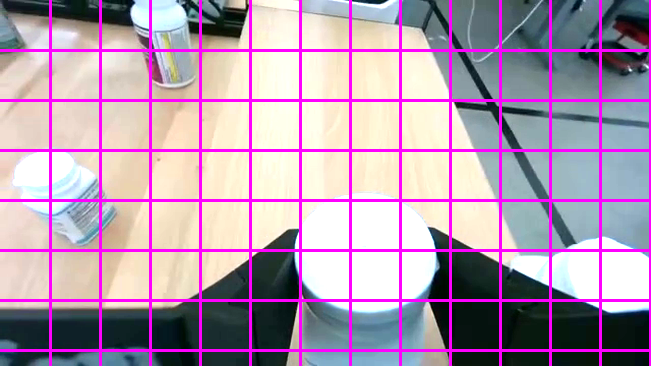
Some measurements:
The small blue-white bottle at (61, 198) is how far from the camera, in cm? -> 26.8 cm
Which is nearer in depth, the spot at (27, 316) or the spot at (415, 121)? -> the spot at (27, 316)
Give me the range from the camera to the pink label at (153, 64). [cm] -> 44.3 cm
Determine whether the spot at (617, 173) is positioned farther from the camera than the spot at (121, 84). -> yes
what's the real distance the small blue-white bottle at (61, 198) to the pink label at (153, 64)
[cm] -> 24.7 cm
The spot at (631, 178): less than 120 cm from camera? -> no
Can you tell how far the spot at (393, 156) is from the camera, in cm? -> 23.9 cm
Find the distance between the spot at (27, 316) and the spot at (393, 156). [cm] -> 22.2 cm
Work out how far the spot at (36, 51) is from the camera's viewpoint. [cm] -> 48.3 cm
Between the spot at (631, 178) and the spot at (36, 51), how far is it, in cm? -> 256.9 cm
